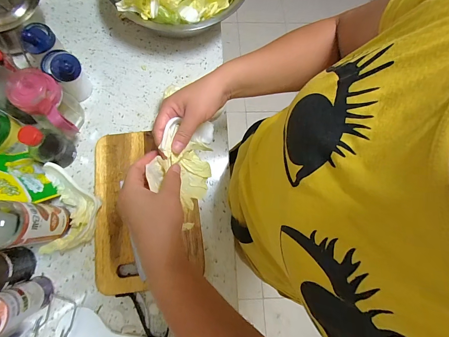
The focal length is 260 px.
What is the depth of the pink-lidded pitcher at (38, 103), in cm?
51.0
